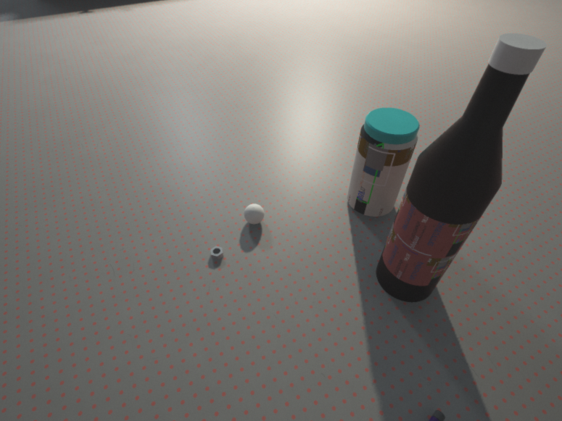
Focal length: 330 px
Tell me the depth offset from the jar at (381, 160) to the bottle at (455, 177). about -15.5 cm
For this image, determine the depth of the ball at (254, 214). about 49.3 cm
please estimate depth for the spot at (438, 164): about 29.6 cm
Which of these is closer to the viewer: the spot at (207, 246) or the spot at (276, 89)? the spot at (207, 246)
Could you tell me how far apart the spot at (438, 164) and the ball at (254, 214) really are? about 27.0 cm
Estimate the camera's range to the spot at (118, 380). about 35.9 cm
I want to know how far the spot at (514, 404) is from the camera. about 34.4 cm
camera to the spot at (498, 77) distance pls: about 24.2 cm
